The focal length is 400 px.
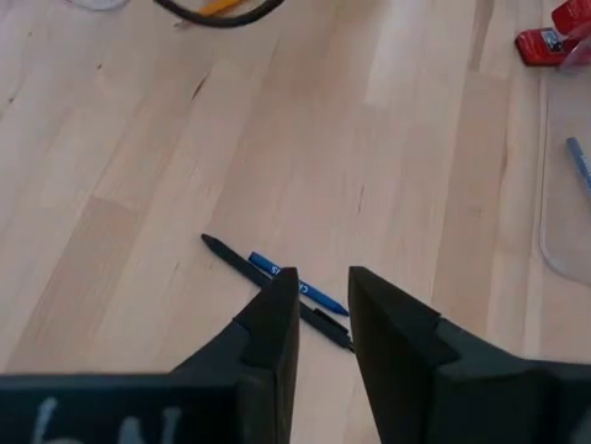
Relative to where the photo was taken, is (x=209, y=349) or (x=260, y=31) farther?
(x=260, y=31)

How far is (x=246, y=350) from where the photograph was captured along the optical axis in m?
0.064

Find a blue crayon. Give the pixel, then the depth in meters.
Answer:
(315, 296), 0.305 meters

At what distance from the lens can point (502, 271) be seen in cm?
33.8

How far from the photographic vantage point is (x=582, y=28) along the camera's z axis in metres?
0.382

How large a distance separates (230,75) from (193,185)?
113mm

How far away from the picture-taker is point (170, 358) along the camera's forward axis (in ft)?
0.922

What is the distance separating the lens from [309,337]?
299mm

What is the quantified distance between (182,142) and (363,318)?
28.0 cm

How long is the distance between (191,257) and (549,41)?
0.414m

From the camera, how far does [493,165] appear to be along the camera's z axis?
0.371 metres

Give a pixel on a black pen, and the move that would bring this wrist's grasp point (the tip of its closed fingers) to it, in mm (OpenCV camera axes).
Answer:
(230, 258), offset (-58, 10, 196)

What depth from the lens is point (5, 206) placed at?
11.74 inches

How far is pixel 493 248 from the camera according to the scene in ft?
1.127

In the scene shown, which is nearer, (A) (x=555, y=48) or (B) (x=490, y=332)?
(B) (x=490, y=332)

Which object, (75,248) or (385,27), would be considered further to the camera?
(385,27)

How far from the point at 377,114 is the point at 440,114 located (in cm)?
6.2

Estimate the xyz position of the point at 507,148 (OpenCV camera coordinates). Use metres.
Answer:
(0.200, -0.069, 0.379)

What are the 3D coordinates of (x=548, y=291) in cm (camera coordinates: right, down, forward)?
(21.2, 5.8, 33.8)
